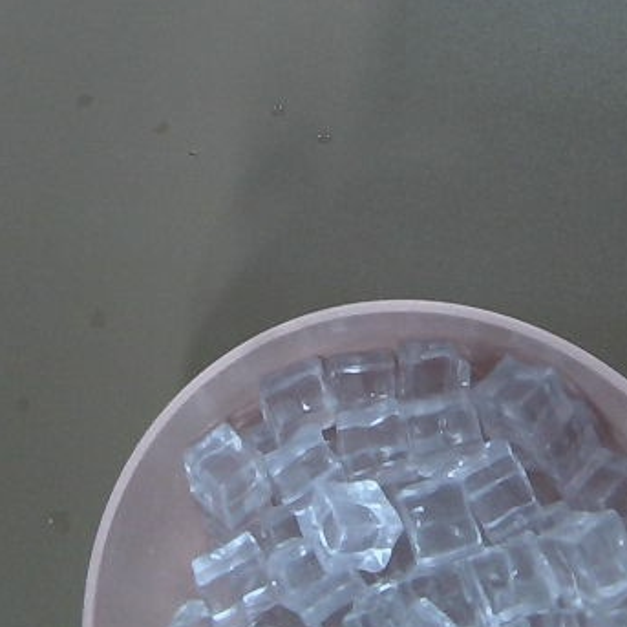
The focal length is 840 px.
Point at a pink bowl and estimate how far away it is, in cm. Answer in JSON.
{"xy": [148, 538], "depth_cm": 29.0}
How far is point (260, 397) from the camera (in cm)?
29.6
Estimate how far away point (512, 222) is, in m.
0.35
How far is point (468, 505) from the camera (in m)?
0.28
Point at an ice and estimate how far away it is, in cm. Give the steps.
Pixel: (348, 520)
Opposite edges: (300, 526), (401, 526)
Size in the image = 401 - 300 = 101 px
True size ≈ 3.3 cm
Distance = focal length * true size / size in the image = 840 * 3.3 / 101 = 27.4 cm
